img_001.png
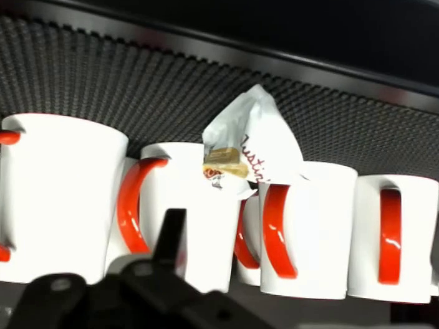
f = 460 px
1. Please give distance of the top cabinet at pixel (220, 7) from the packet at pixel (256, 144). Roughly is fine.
About 8cm
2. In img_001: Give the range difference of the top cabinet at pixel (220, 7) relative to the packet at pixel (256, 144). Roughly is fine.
About -5cm
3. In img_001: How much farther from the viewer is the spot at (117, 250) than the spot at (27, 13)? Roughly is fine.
About 16cm
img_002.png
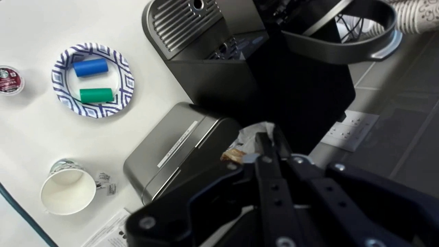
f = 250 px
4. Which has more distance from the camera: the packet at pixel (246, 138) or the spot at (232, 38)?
The spot at (232, 38)
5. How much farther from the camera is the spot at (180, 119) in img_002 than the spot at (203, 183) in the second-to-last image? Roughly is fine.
24cm
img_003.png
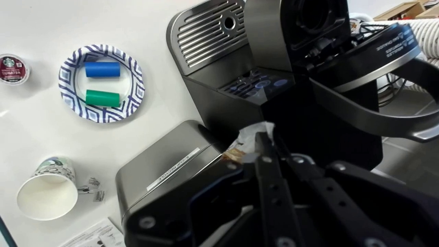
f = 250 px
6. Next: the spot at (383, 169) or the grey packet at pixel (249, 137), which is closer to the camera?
The grey packet at pixel (249, 137)
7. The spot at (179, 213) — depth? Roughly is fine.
About 9cm
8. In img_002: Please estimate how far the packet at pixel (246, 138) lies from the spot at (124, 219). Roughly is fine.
About 58cm
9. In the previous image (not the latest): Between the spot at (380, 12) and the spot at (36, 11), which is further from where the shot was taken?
The spot at (36, 11)
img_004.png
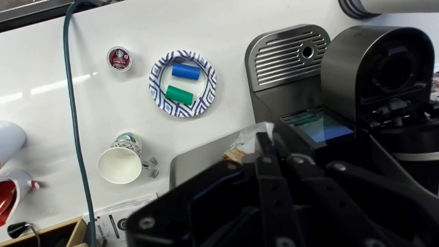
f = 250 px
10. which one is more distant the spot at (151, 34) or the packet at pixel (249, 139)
The spot at (151, 34)
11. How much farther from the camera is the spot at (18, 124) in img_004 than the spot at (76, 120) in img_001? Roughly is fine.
27cm
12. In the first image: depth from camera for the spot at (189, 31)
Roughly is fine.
About 18cm
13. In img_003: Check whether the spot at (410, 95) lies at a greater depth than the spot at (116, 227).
Yes
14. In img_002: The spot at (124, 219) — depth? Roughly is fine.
About 64cm
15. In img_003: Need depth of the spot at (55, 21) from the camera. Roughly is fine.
About 46cm
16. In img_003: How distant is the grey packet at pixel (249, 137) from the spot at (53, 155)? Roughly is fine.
About 50cm
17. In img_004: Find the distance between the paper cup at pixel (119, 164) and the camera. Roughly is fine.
About 58cm
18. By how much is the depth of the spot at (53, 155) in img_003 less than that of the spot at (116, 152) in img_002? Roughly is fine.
9cm
